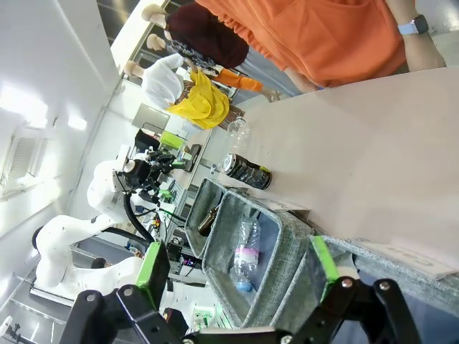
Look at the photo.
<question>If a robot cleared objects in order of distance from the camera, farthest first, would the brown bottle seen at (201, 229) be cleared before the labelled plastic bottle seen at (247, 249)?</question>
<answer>yes</answer>
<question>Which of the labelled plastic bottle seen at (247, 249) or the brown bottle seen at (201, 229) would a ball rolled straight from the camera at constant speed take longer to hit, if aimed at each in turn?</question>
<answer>the brown bottle</answer>
